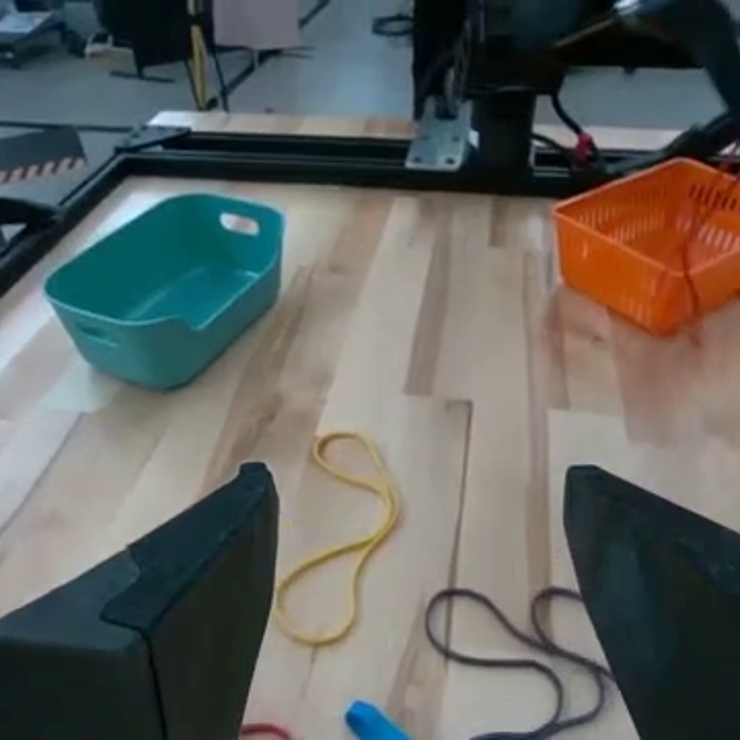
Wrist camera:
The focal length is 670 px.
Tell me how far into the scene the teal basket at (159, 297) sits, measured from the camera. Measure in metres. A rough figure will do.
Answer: Looks like 0.49 meters.
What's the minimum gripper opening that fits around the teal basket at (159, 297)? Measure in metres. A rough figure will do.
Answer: Around 0.16 meters across.
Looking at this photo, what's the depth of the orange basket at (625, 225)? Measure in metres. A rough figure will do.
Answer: I'd say 0.52 meters.
